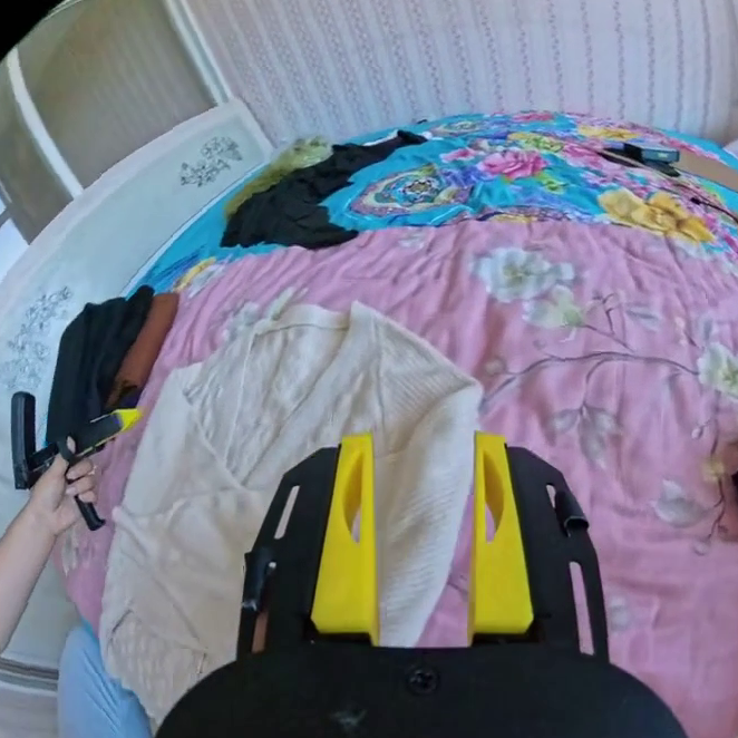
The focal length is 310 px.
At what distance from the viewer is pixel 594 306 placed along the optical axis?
287mm

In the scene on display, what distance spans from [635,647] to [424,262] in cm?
48.7

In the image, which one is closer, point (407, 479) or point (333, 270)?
point (407, 479)

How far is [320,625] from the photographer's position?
0.166ft

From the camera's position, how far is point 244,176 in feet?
4.67

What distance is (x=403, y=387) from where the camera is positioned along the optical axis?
32.2cm

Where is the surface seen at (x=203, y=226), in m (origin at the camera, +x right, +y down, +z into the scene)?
(-0.702, -0.614, 1.193)

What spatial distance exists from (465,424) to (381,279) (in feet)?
0.87

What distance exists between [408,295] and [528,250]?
0.586 feet

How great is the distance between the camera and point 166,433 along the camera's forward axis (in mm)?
444

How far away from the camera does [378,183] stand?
2.506 feet

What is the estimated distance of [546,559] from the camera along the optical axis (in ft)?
0.18

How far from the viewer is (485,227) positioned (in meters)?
0.46

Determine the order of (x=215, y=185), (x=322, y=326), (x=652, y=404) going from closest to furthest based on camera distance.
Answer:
(x=652, y=404), (x=322, y=326), (x=215, y=185)

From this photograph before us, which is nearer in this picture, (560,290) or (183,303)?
(560,290)

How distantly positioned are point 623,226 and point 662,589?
0.51 m

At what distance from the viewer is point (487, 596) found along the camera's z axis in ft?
0.17

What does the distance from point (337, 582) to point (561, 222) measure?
1.825ft

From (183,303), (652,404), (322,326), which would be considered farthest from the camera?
(183,303)

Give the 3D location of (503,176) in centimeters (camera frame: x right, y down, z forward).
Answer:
(26.9, -43.5, 58.7)

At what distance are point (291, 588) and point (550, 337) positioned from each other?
313 mm

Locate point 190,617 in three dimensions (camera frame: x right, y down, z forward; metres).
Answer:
(-0.218, 0.258, 0.250)

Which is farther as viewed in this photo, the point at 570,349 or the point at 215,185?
the point at 215,185
